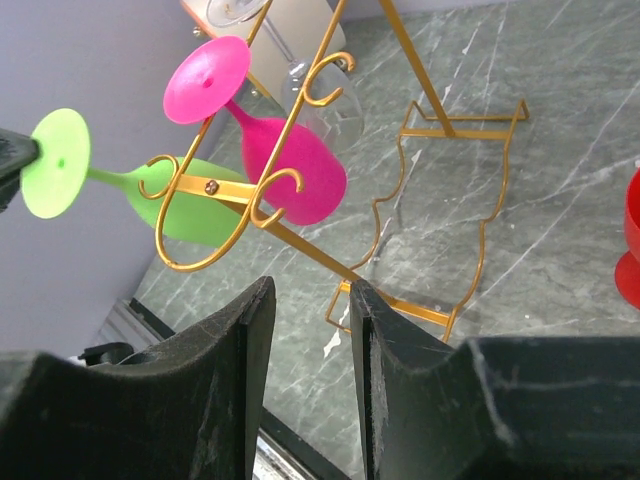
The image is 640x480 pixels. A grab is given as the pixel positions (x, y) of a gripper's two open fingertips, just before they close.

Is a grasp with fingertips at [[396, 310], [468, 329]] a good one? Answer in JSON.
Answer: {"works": true}

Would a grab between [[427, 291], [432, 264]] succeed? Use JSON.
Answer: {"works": false, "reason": "misses"}

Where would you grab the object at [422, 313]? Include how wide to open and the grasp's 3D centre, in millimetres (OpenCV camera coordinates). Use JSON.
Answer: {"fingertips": [[427, 332], [433, 304]], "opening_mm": 34, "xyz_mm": [120, 94, 457]}

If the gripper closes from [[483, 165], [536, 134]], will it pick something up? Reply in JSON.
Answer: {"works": true}

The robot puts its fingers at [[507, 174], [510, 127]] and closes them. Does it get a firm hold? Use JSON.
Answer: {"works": false, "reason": "slips"}

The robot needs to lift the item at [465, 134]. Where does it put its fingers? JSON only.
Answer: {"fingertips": [[458, 141], [524, 144]]}

